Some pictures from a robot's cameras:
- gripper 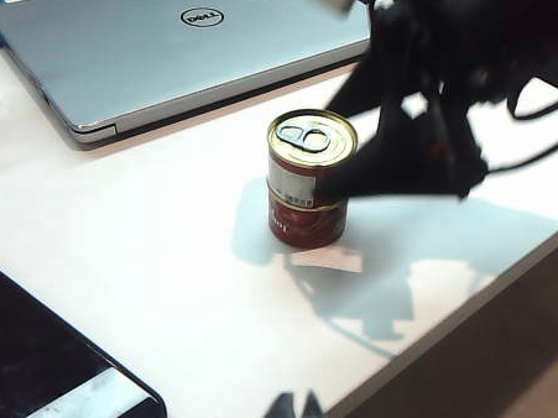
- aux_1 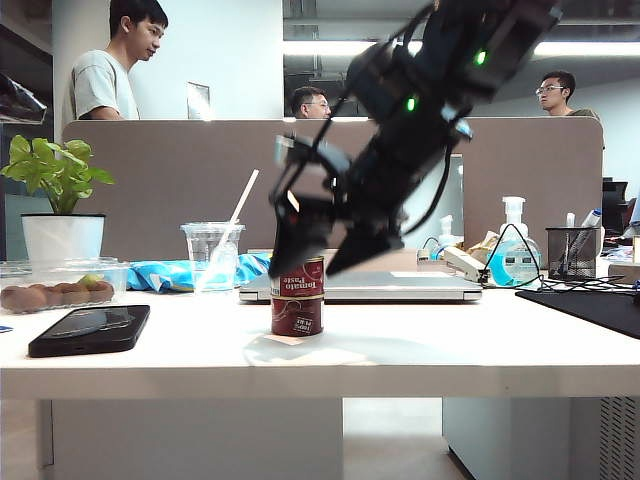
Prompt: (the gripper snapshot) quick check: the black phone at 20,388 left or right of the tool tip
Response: Left!

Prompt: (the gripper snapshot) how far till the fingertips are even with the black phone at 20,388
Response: Still 0.124 m.

